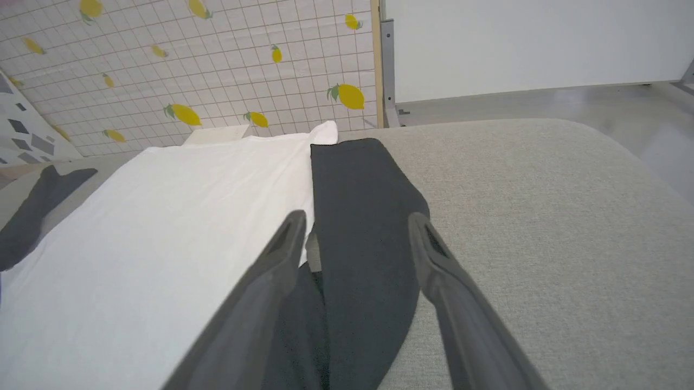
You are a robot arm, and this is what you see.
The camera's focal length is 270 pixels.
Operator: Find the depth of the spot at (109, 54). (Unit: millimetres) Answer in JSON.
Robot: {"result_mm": 796}
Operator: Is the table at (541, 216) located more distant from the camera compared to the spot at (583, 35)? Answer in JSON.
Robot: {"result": false}
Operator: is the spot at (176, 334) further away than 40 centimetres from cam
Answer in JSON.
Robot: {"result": false}
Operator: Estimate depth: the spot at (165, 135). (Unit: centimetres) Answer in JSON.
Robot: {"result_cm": 100.6}
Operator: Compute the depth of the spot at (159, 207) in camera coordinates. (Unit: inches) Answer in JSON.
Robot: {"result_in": 13.1}
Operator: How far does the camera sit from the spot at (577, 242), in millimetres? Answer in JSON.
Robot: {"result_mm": 238}
